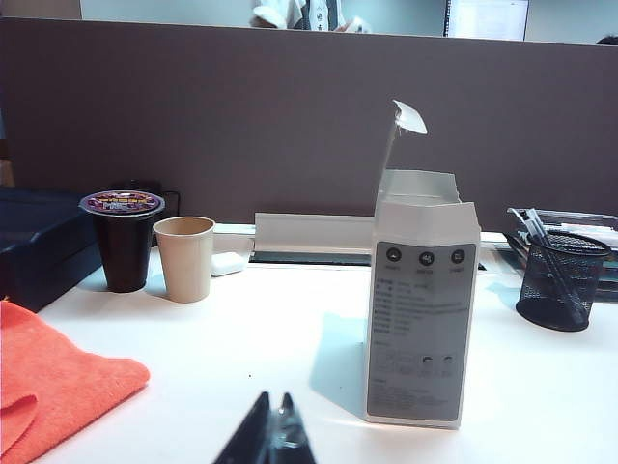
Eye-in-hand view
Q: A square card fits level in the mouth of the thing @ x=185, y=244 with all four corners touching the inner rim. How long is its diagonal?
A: approx. 65 mm
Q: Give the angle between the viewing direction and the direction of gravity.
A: approx. 72 degrees
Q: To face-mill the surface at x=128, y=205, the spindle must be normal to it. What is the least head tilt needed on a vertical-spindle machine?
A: approx. 9 degrees
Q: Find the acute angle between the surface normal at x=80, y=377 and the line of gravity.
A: approx. 11 degrees
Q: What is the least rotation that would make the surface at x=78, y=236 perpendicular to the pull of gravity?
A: approx. 90 degrees
